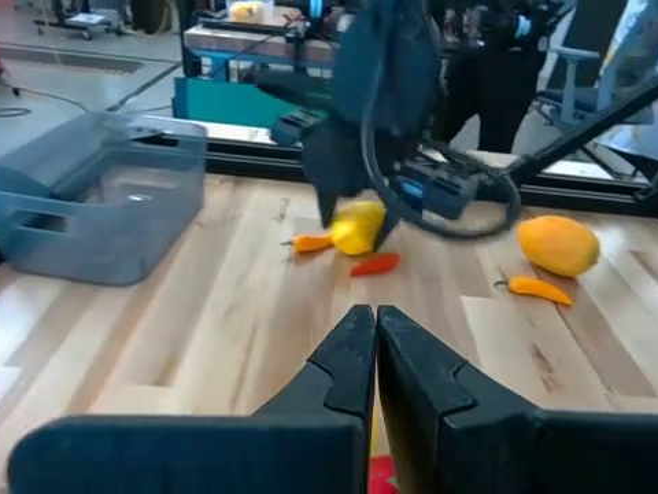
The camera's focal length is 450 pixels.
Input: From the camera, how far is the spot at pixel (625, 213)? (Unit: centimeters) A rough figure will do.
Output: ~57 cm
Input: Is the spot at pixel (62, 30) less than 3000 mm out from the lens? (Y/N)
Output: N
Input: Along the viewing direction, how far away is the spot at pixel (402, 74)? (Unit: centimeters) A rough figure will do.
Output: ~26 cm
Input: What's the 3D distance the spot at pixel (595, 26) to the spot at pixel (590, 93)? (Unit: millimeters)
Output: ~1084 mm
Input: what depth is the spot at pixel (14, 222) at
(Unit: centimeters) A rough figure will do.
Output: ~35 cm
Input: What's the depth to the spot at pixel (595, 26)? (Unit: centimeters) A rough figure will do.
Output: ~303 cm
